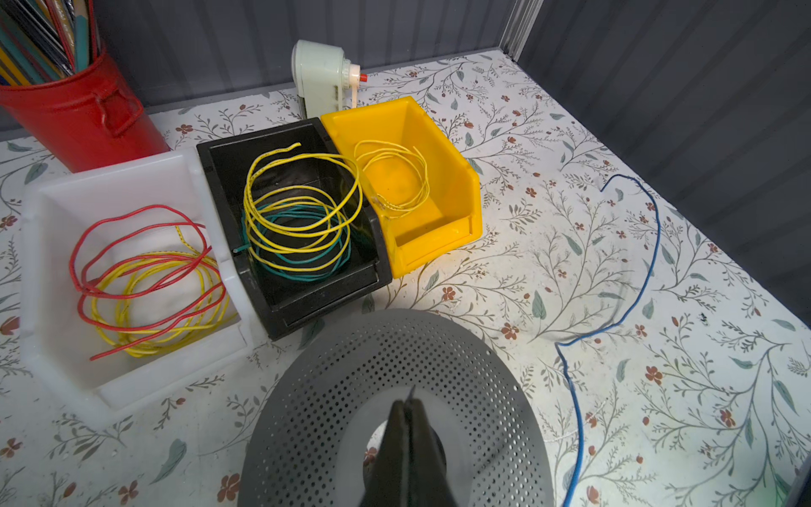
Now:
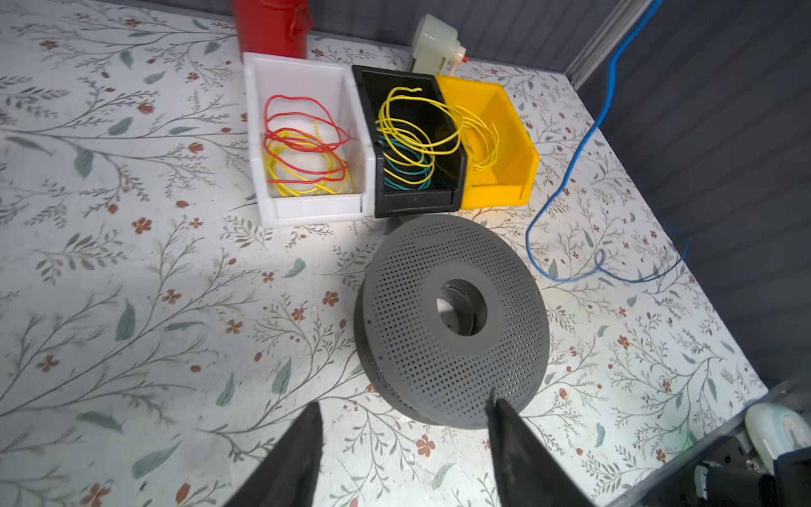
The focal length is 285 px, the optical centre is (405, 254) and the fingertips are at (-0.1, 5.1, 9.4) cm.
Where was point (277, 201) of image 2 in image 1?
[104, 390]
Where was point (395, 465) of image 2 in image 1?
out of view
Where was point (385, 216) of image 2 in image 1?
[289, 332]
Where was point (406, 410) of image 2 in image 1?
out of view
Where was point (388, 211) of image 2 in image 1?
[288, 326]
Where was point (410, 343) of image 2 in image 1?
out of view
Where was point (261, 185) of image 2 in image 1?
[60, 385]
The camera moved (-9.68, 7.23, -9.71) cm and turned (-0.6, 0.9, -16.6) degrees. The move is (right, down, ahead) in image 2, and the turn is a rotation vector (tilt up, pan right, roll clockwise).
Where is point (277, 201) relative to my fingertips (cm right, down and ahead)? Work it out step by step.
Same point in image 1: (104, 390)
Lens distortion: small
Without the rotation = (104, 390) rotated by (0.6, -0.9, 16.6) degrees = (69, 295)
Parallax in x = 69 - 277 = -208 px
Pixels from centre = 69 - 405 = -336 px
Depth = (focal length * move right - pixels from centre * move ahead) / parallax = (285 * (-9.68) - (-336) * (-9.71)) / (-208) = (-2758.8 - 3262.56) / (-208) = -6021.36 / (-208) = 28.9 cm
Right of the camera ~ -13.1 cm
Down from the camera ~ -5.0 cm
Offset = (right, down, depth) - fingertips = (-13.1, -5.0, 28.9) - (-0.1, 5.1, 9.4) = (-13.0, -10.1, 19.5) cm
Is that point where the fingertips would close? no
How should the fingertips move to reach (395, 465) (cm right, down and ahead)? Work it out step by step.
Same point in image 1: out of view, so can't triangulate
Depth ~ 26.7 cm
Right of the camera ~ -0.9 cm
Down from the camera ~ 18.6 cm
Offset = (right, down, depth) - fingertips = (-0.9, 18.6, 26.7) - (-0.1, 5.1, 9.4) = (-0.8, 13.5, 17.3) cm
Is that point where the fingertips would close? no
